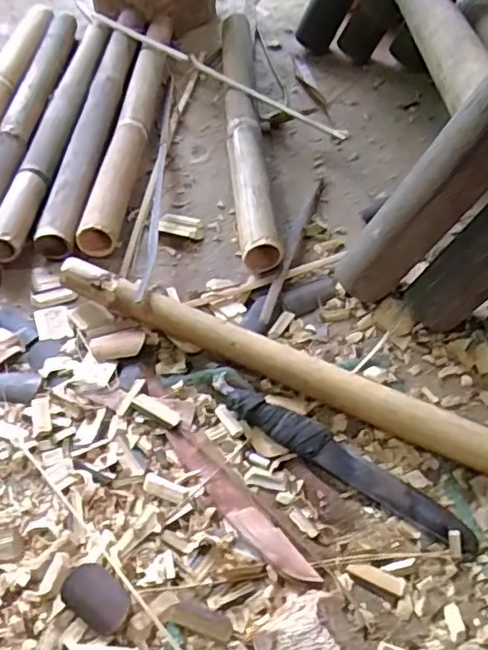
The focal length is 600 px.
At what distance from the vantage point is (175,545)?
53.0cm

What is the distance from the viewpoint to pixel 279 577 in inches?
20.35

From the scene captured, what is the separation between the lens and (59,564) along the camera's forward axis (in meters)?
0.514

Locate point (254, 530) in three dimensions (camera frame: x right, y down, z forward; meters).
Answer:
(0.009, 0.188, 0.544)

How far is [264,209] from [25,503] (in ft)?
1.405

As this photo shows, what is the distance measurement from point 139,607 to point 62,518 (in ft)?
0.366

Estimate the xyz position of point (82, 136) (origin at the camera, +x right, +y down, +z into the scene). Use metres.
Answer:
(-0.241, -0.281, 0.881)

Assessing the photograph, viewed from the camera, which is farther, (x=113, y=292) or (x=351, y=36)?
(x=351, y=36)

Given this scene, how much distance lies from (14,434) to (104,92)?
1.987 feet

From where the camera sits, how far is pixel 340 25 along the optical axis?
3.457 ft

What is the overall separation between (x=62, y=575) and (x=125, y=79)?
2.552 ft

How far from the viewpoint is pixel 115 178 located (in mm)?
812

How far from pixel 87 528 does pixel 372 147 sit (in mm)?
680

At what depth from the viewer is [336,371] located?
1.966 ft

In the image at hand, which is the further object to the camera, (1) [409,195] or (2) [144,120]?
(2) [144,120]

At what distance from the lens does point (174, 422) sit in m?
0.609

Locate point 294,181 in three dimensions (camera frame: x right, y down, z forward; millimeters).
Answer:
(73, -207, 865)

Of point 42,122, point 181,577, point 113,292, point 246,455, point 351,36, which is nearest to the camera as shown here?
point 181,577

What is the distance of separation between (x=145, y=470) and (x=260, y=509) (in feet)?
0.386

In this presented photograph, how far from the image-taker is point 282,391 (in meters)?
0.638

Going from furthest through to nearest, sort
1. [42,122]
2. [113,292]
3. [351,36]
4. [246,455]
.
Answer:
[351,36] → [42,122] → [113,292] → [246,455]

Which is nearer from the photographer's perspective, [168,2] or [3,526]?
[3,526]

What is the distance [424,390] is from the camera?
25.13 inches
